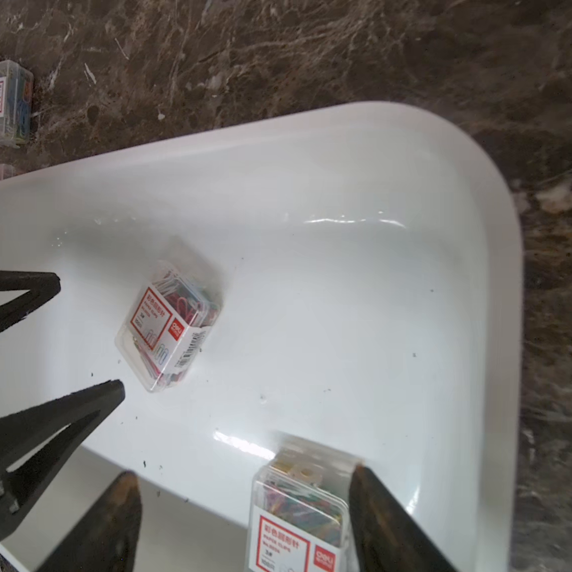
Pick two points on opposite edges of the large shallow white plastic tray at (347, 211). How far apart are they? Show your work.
Real size: about 21.7 cm
Edges: (231, 521), (251, 124)
Size in the image = sqrt((251 - 231)^2 + (521 - 124)^2) = 398 px
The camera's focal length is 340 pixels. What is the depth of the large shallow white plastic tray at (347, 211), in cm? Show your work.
Depth = focal length * real size / size in the image = 340 * 21.7 / 398 = 18.5 cm
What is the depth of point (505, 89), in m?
0.150
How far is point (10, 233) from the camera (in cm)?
27.7
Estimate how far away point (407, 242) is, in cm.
16.6
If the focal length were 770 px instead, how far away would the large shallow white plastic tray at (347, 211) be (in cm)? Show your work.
Depth = focal length * real size / size in the image = 770 * 21.7 / 398 = 42.0 cm
